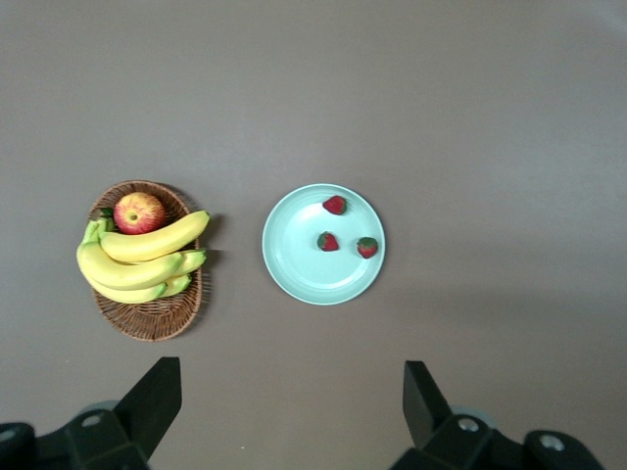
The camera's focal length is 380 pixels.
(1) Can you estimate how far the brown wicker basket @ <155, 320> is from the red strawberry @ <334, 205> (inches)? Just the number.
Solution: 15.1
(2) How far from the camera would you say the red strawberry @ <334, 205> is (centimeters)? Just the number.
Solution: 60.3
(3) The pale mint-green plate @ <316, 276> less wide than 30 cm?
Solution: Yep.
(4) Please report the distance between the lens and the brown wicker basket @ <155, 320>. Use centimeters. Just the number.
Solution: 67.9
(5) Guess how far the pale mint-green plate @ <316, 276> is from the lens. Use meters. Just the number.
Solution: 0.643
